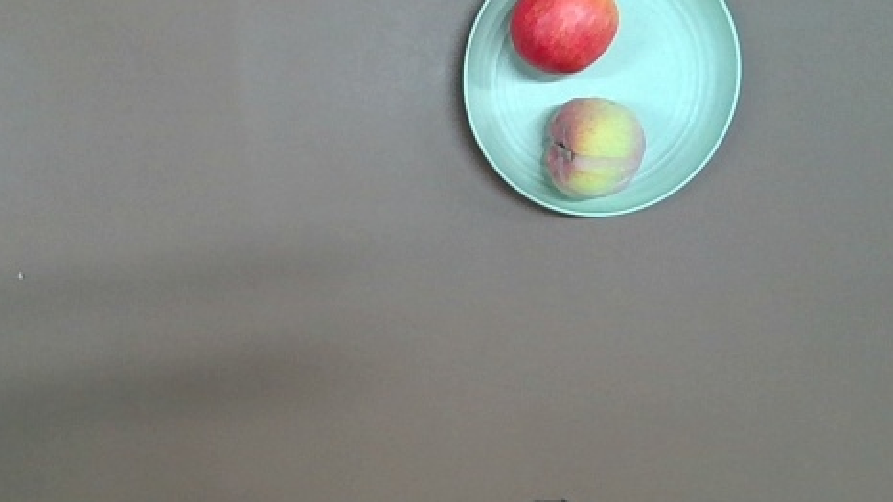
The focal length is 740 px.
Suppose a life-size photo of the peach-like fruit at (596, 138) is scaled to the real-world size of the green plate at (669, 66). Does it get enlarged? Yes.
If the peach-like fruit at (596, 138) is the target, which direction of camera turn would worsen the aim, left or right? Left.
Suppose the right arm holds the red fruit at (566, 18) and the left arm holds the green plate at (669, 66), each across its width. Which arm has its fingers closer together, left arm or right arm? Right arm.
If the picture loses rows of pixels from its top, does the peach-like fruit at (596, 138) outlast the red fruit at (566, 18)? Yes.
